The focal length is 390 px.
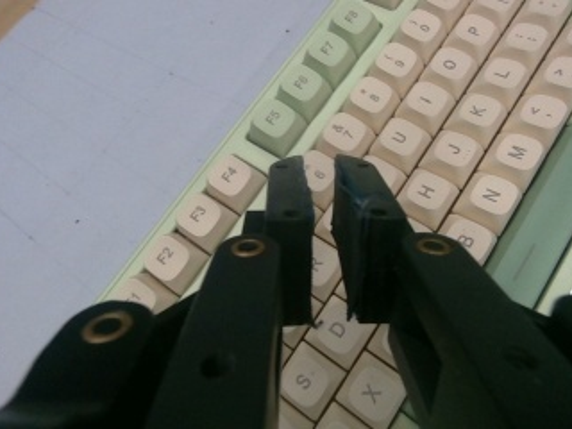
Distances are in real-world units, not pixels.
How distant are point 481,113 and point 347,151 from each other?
0.167ft

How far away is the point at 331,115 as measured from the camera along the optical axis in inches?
6.11

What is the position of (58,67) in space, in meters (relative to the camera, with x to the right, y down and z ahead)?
(-0.151, -0.098, 0.261)

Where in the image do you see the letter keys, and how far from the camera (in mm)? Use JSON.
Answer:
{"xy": [472, 115], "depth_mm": 140}

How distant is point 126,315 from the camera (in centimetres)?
6.4

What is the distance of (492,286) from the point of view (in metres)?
0.065

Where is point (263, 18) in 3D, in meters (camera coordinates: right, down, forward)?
(-0.013, -0.116, 0.230)

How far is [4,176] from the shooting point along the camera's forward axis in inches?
9.23

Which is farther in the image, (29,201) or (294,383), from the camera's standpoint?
(29,201)

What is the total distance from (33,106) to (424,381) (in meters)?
0.279

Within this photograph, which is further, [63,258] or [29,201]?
[29,201]

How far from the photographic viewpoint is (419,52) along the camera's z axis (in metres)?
0.154

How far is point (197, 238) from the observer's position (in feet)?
0.468

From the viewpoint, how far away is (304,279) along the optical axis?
85 millimetres

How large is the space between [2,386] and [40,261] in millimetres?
59

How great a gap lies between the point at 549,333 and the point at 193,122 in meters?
0.191

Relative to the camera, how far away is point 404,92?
5.93 inches

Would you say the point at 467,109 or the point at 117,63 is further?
the point at 117,63
